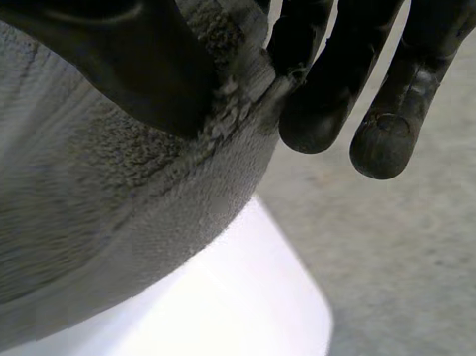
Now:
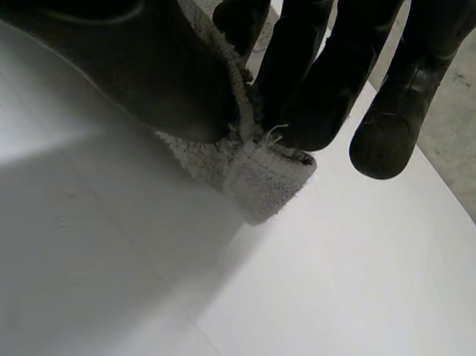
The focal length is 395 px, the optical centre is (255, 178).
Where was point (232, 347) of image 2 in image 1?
out of view
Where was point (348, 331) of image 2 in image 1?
out of view
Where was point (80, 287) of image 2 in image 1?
out of view
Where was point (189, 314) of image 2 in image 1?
out of view
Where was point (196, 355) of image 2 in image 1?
out of view
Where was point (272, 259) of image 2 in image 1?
out of view
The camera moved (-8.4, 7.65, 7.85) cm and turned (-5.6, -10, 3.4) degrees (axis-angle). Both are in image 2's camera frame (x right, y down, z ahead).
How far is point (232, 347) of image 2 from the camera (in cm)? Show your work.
Match in image 1: out of view, so can't triangulate
Estimated depth ≈ 17.7 cm
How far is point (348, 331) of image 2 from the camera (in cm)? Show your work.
Match in image 1: out of view, so can't triangulate
Estimated depth ≈ 24.7 cm
